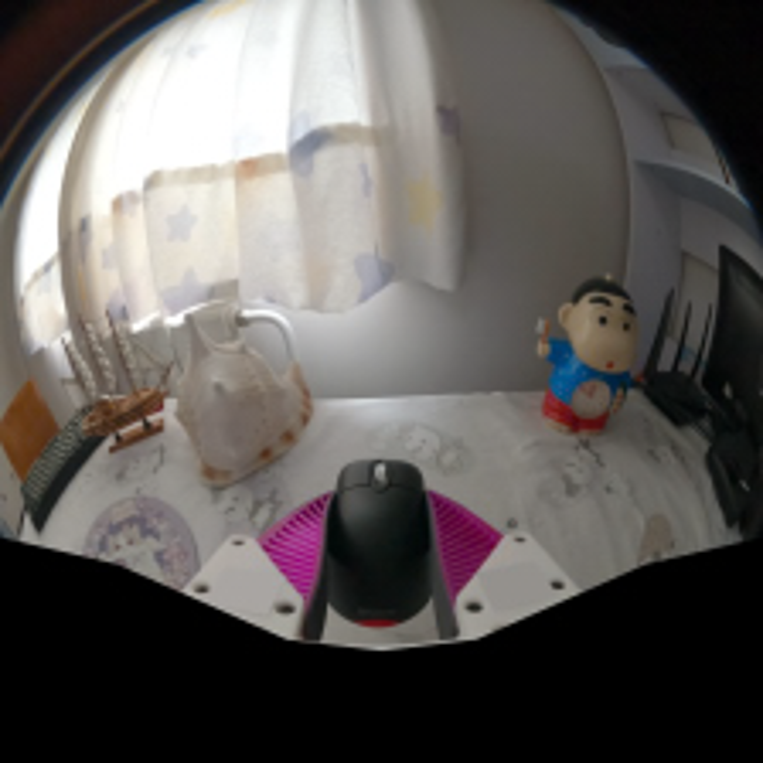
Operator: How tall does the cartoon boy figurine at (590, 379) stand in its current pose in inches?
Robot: It stands 8 inches high.
